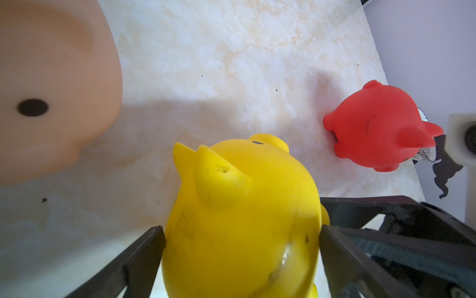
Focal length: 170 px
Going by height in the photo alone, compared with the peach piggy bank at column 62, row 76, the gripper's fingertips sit lower.
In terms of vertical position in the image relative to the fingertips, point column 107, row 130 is further up.
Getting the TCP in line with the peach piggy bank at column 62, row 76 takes 6.7 cm left and 8.1 cm up.
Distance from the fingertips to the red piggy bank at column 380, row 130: 22.7 cm.
